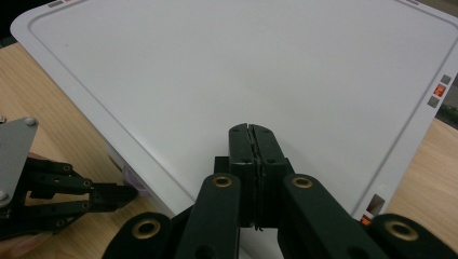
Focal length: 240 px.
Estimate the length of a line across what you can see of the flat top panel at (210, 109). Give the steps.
Physical size ≈ 19.8 cm
Endpoints: (79, 109), (438, 109)
Apparent size = 438 - 79 = 359 px
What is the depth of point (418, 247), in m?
0.05
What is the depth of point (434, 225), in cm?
26.7
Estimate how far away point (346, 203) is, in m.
0.10
